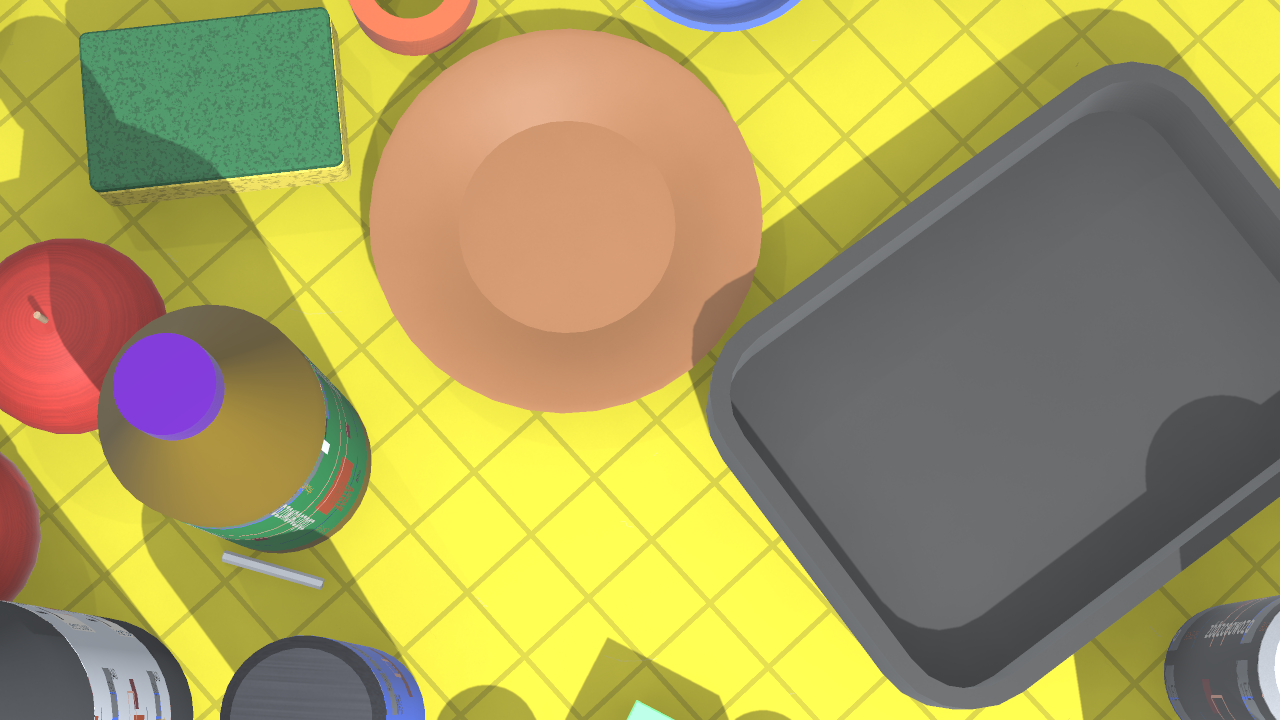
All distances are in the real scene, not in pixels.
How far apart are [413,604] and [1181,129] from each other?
0.345 meters

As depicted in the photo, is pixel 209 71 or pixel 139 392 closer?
pixel 139 392

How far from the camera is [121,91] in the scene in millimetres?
823

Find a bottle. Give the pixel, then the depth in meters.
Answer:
[233, 431], 0.656 meters

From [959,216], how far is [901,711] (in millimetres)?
192

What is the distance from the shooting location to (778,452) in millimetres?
829

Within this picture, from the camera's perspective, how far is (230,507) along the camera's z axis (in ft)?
2.228

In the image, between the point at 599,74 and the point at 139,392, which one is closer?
the point at 139,392

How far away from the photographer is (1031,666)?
775 mm

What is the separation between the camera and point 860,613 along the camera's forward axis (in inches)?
30.61

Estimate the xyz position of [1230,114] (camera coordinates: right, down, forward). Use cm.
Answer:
(23.3, -9.7, 85.3)

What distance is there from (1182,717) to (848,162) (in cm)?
24.7

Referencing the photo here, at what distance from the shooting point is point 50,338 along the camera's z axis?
771 millimetres

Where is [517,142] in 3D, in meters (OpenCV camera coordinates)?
(-0.048, -0.085, 0.847)

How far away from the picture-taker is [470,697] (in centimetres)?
81.7

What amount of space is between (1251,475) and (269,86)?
1.323ft

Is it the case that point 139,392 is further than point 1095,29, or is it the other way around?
point 1095,29

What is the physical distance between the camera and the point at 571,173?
845 mm
